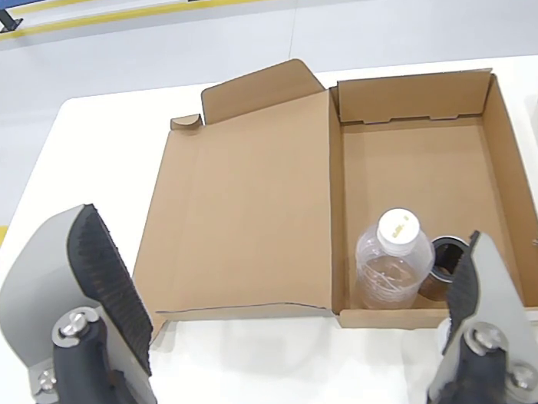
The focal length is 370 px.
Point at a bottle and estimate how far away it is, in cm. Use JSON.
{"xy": [396, 255], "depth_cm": 28.4}
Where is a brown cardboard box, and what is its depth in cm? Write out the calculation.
Position in the image: (269, 187)
Edge pixels: (154, 192), (529, 195)
Span in pixels = √((529 − 154)² + (195 − 192)²) = 375 px
Actual span ≈ 49.1 cm
Depth = focal length × actual span ÷ span in pixels = 370 × 49.1 ÷ 375 = 48.4 cm
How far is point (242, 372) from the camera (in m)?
0.42
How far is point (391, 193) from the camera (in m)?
0.49
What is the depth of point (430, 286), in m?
0.39
